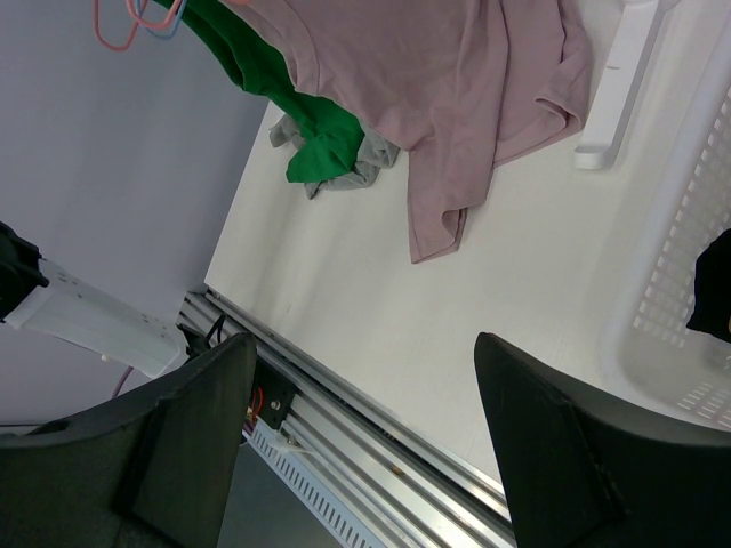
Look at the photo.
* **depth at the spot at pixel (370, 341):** 55.6 cm
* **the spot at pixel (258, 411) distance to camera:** 65.6 cm
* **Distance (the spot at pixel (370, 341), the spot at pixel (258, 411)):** 22.5 cm
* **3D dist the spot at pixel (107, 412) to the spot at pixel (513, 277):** 41.6 cm
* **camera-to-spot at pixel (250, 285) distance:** 76.3 cm
